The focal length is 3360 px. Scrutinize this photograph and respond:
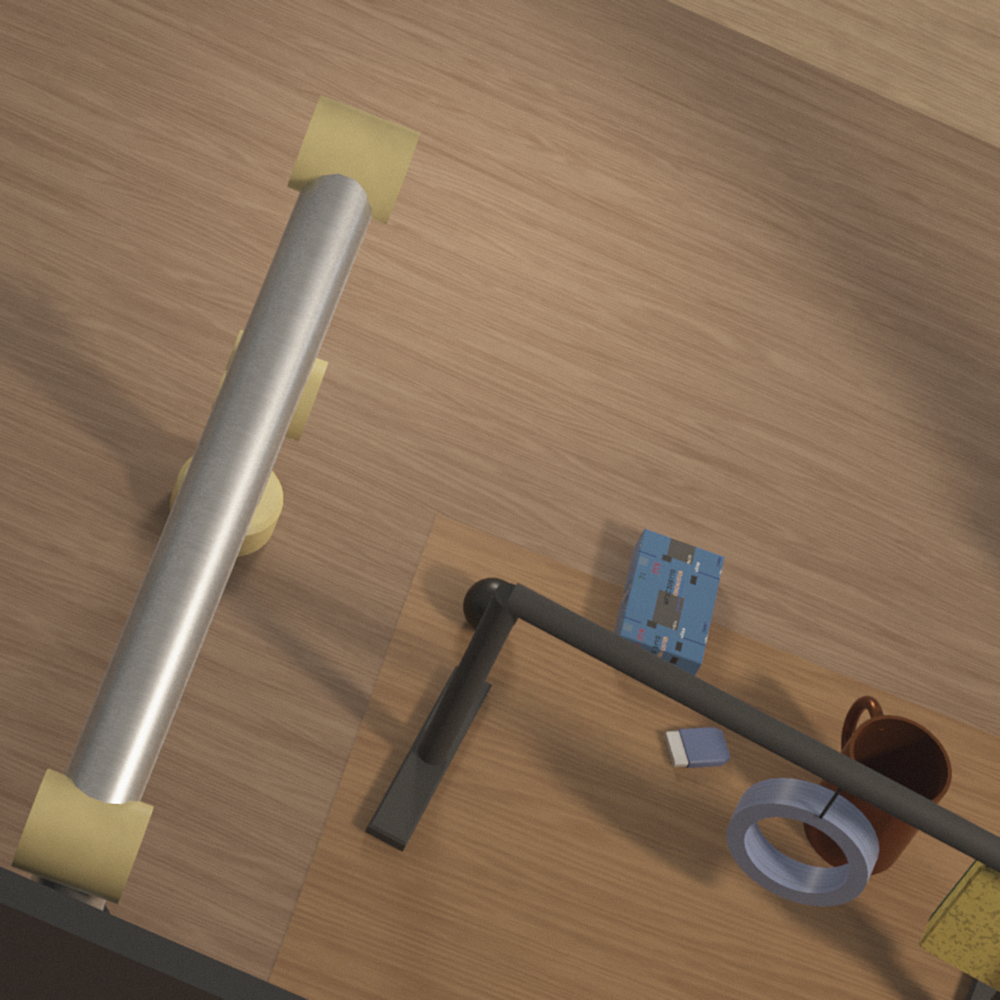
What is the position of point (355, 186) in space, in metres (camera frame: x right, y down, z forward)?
(-0.088, -0.190, 2.040)

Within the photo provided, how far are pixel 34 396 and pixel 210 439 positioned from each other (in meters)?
0.523

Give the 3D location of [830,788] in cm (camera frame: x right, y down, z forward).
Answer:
(23.7, 20.7, 241.2)

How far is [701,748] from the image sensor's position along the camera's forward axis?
2459 millimetres

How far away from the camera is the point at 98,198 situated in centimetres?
262.1

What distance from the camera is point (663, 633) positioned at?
2488 millimetres

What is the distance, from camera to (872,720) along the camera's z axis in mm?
2407

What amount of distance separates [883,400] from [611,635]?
1.918 ft

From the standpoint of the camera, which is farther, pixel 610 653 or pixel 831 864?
pixel 831 864

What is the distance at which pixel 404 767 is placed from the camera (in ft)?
7.781

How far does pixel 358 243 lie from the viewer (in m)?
2.048

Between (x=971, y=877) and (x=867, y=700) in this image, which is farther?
(x=867, y=700)

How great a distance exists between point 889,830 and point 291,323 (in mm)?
650

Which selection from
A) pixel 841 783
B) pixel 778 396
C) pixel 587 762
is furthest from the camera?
pixel 778 396

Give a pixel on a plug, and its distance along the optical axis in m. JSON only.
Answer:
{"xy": [697, 747], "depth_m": 2.458}

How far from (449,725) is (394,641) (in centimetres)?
12.9

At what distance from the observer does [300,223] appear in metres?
2.034

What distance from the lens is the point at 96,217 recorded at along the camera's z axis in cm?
260.9
